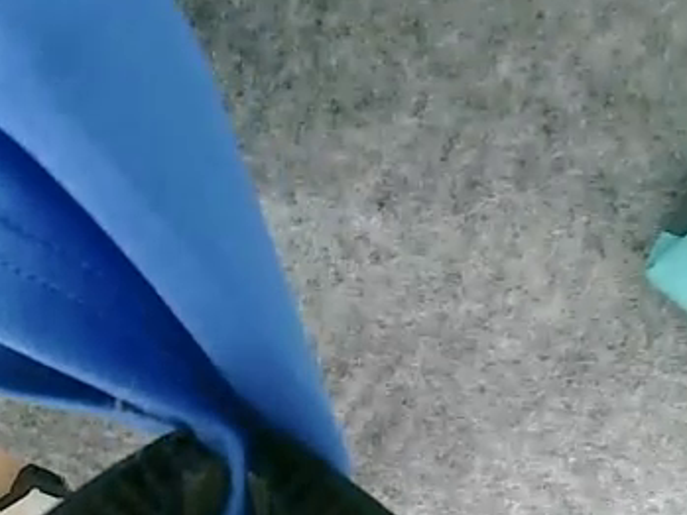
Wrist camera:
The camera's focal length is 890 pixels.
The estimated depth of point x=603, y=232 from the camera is 19.9 centimetres.
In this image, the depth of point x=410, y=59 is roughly 18.4 centimetres.
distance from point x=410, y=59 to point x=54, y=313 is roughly 8.8 centimetres
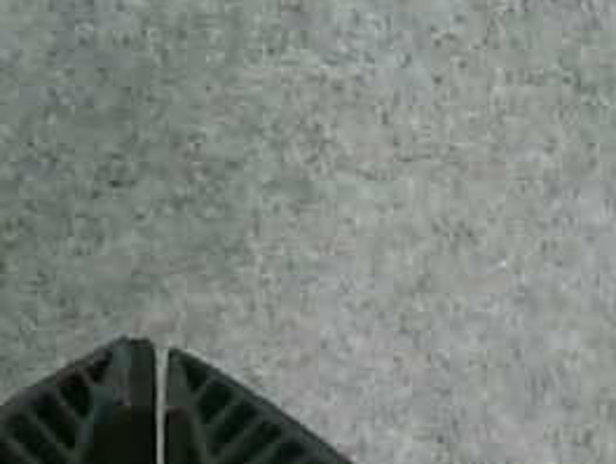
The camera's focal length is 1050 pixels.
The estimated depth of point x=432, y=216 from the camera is 41.9 centimetres.
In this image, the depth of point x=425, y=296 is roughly 40.9 centimetres.
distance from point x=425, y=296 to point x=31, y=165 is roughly 15.9 centimetres
